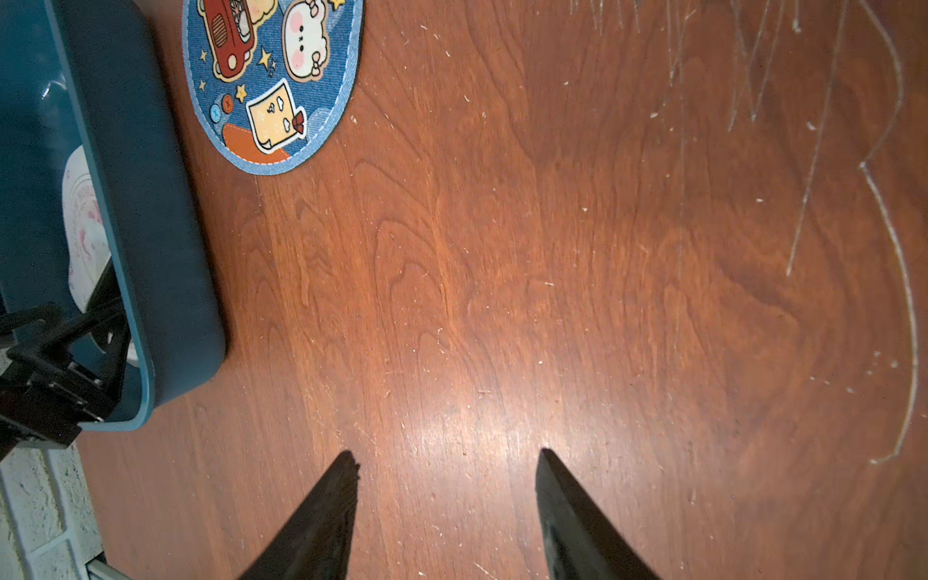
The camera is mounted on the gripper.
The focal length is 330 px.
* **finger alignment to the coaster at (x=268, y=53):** left 12.9 cm, up 12.2 cm
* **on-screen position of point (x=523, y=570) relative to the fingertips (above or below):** below
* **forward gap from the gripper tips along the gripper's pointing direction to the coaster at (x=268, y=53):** 20.7 cm
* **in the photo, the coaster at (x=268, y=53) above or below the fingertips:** above
